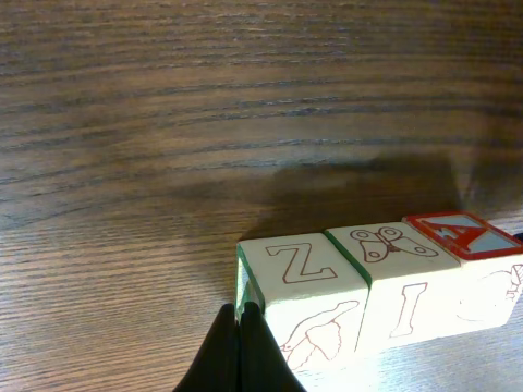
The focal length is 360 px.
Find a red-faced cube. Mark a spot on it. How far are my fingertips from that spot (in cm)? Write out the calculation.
Where the fingertips would meet: pixel (239, 321), depth: about 9.5 cm
Red-faced cube: pixel (495, 257), depth: about 10.7 cm
Forward = object depth - fingertip depth = 10.7 - 9.5 = 1.2 cm
Right of the fingertips: about 7.8 cm
Down from the fingertips: about -1.5 cm
Straight-line distance = sqrt(forward^2 + right^2 + down^2) = sqrt(1.2^2 + 7.8^2 + (-1.5)^2) = 8.0 cm
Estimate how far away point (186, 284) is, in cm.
11.9
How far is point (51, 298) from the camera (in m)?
0.108
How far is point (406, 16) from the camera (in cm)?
10.1
